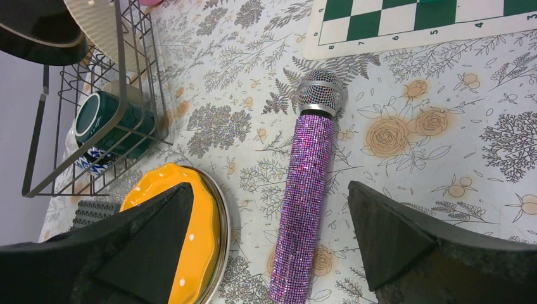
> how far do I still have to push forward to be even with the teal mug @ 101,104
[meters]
about 0.217 m
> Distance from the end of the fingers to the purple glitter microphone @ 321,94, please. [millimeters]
about 157 mm
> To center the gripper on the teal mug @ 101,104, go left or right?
left
